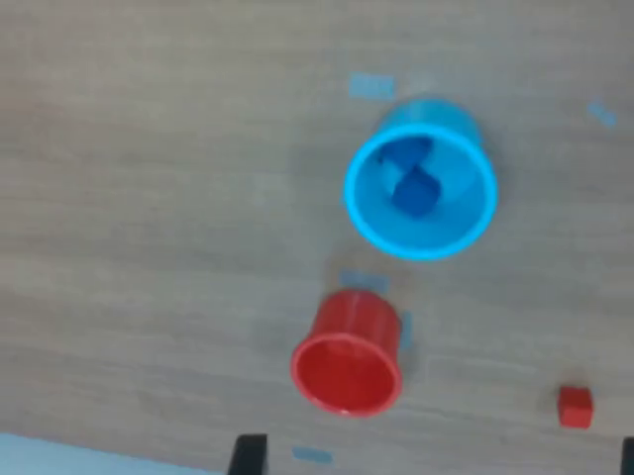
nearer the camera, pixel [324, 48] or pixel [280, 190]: Pixel [324, 48]
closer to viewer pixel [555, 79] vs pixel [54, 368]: Pixel [555, 79]
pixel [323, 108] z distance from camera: 46.0 centimetres
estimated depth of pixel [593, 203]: 45.6 centimetres
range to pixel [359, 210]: 42.1 centimetres
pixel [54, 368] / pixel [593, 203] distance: 59.6 centimetres
